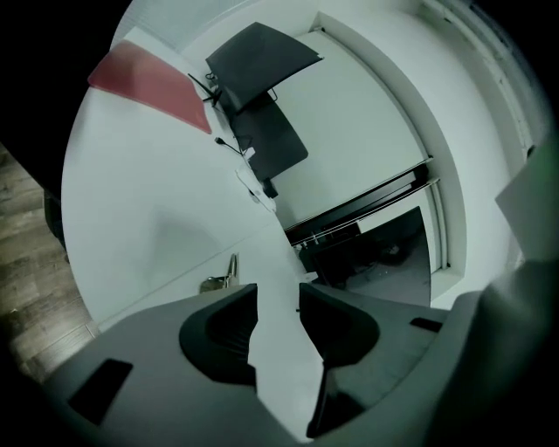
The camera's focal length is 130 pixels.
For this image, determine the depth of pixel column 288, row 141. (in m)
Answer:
Pixel column 288, row 141 sits about 0.498 meters away.
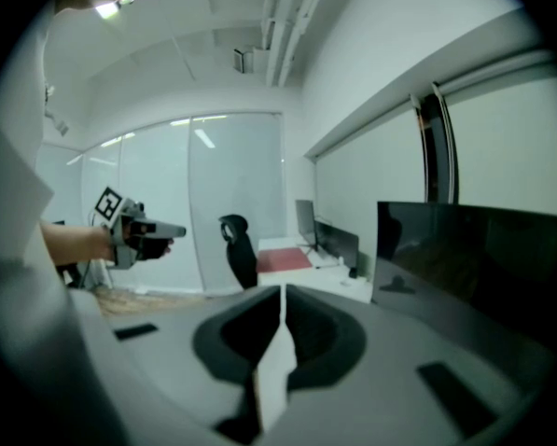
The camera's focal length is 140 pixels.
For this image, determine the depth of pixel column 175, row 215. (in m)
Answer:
Pixel column 175, row 215 sits about 1.575 meters away.
